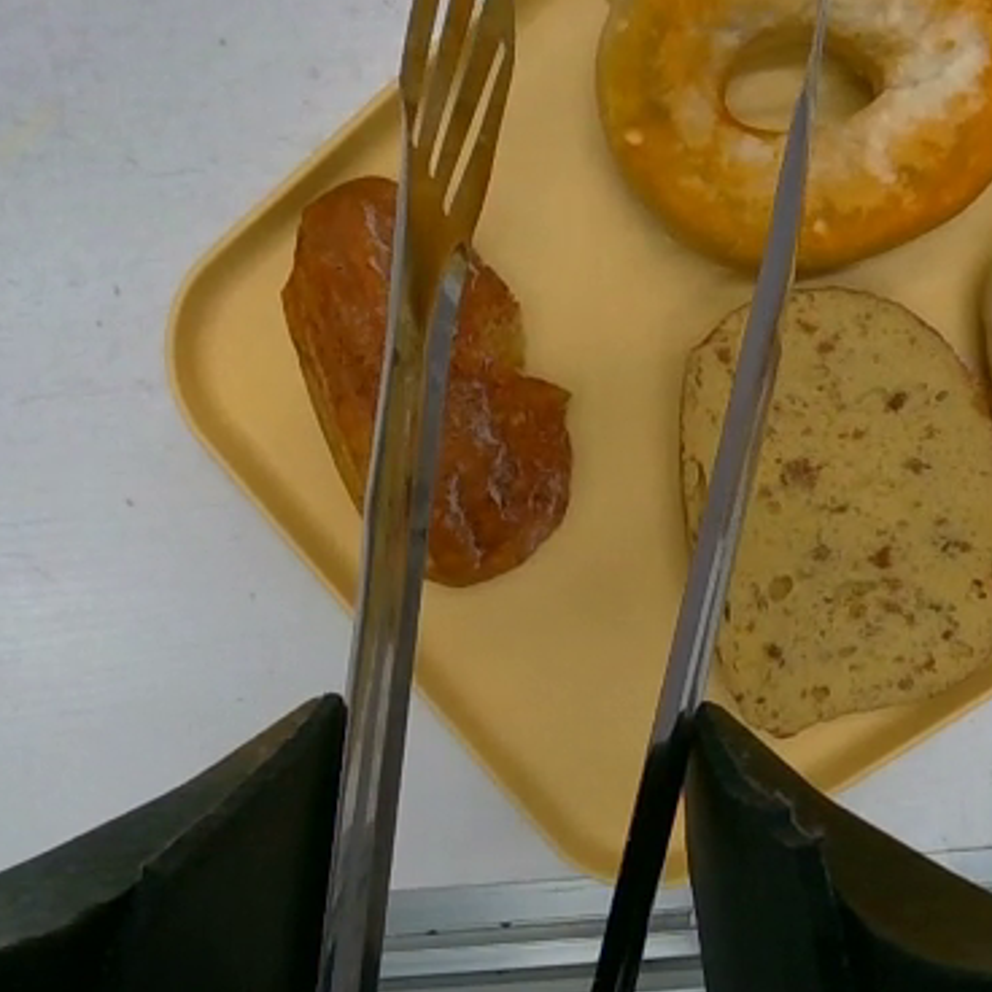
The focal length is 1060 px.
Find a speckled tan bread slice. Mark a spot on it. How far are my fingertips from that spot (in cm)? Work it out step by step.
Where the fingertips would meet: pixel (513, 726), depth ≈ 14.9 cm
Speckled tan bread slice: pixel (866, 599), depth ≈ 27.2 cm
Ahead = object depth - fingertip depth = 27.2 - 14.9 = 12.3 cm
Right of the fingertips ≈ 8.6 cm
Down from the fingertips ≈ -1.9 cm
Total distance = √(ahead² + right² + down²) = √(12.3² + 8.6² + (-1.9)²) = 15.1 cm
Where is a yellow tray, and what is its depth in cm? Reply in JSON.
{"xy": [543, 659], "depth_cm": 30.6}
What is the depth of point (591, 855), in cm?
32.1
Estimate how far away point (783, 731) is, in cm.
28.4
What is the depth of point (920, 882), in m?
0.085
